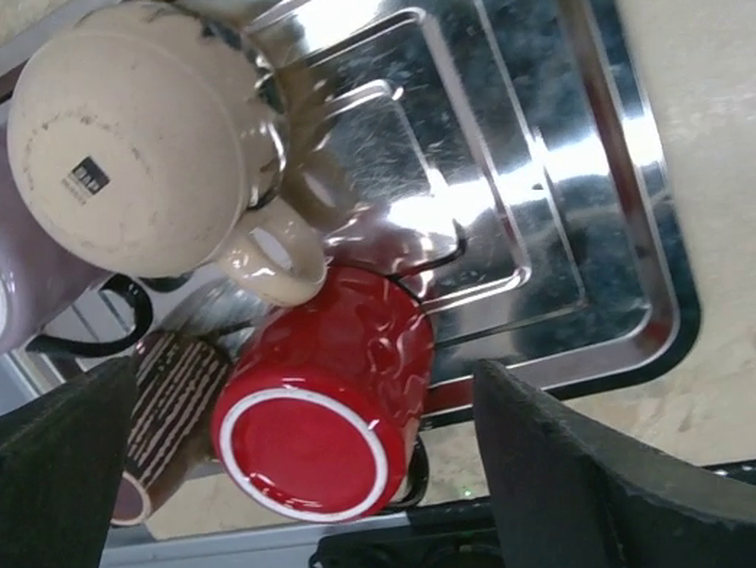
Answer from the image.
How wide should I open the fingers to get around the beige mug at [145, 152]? approx. 9.3 centimetres
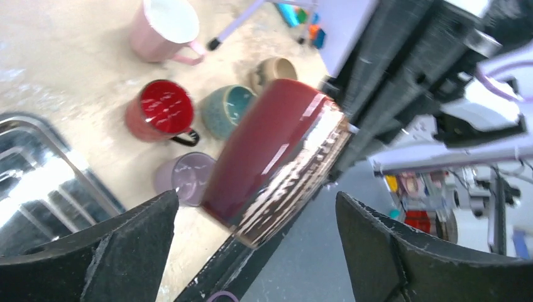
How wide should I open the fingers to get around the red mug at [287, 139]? approx. 5.8 centimetres
